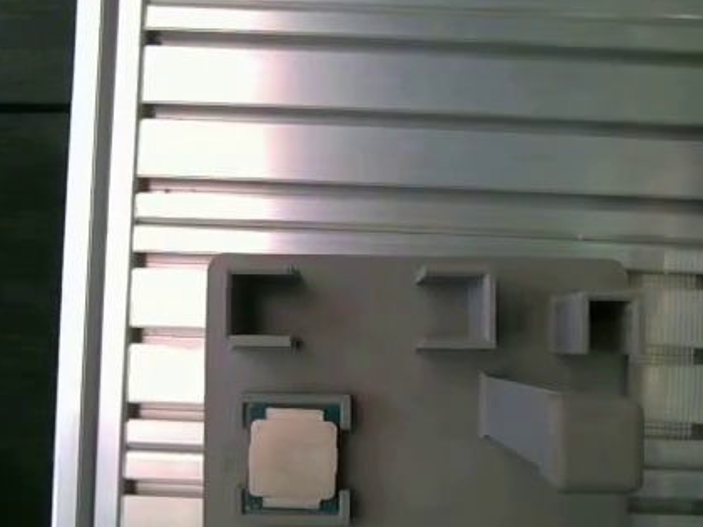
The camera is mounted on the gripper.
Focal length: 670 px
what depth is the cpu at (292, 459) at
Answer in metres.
0.319 m.
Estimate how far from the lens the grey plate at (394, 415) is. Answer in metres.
0.336 m.
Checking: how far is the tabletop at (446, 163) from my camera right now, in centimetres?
35.9 cm.
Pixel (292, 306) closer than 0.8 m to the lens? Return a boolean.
True
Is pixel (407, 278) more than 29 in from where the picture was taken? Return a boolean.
False
